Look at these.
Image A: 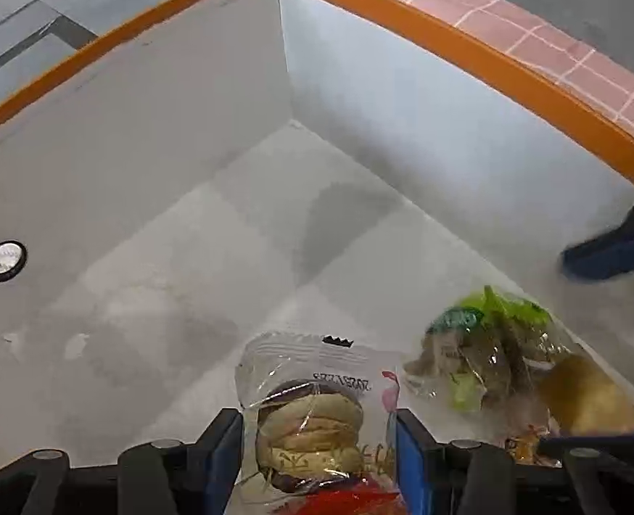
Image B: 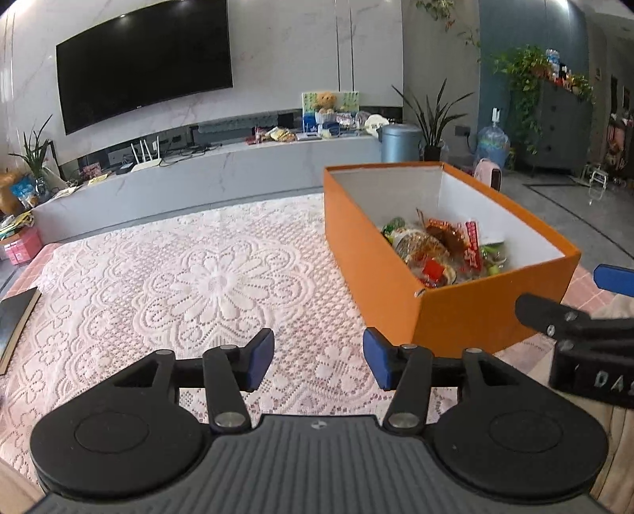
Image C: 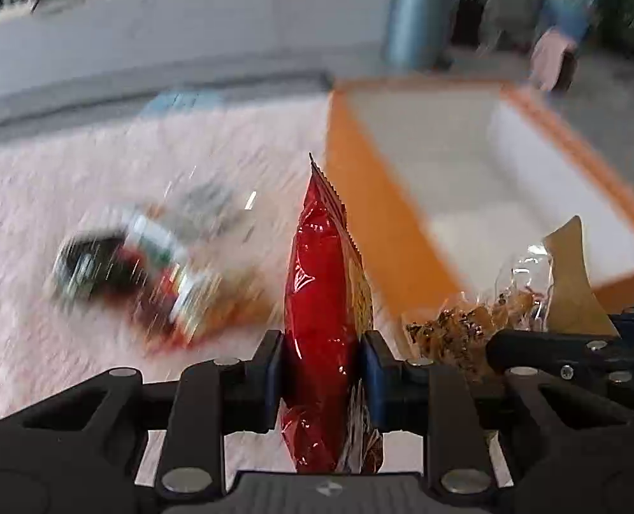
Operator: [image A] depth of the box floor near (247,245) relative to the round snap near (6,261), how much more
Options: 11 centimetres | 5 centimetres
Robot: 5 centimetres
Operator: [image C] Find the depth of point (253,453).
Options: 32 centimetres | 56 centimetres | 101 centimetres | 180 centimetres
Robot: 32 centimetres
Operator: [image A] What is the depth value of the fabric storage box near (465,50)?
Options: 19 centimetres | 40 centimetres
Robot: 19 centimetres
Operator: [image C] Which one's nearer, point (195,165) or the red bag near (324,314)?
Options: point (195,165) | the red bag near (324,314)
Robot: the red bag near (324,314)
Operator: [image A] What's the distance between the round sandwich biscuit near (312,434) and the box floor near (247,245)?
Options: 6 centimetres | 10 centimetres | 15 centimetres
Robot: 15 centimetres
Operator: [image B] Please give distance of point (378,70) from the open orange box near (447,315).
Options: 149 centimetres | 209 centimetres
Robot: 209 centimetres
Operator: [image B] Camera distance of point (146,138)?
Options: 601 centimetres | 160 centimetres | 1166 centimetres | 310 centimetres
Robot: 160 centimetres
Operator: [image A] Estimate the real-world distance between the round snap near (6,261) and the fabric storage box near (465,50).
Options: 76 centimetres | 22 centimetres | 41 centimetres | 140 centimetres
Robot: 22 centimetres
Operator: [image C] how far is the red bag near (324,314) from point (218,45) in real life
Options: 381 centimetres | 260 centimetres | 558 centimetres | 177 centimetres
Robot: 177 centimetres
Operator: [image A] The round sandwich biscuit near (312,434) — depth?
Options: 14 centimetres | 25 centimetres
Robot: 14 centimetres
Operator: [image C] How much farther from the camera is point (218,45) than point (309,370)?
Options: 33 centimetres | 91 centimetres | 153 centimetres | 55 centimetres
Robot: 153 centimetres
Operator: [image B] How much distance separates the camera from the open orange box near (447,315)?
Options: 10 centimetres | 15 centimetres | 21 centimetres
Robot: 21 centimetres
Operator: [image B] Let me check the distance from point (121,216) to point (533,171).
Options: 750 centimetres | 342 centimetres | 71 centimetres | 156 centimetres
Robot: 342 centimetres
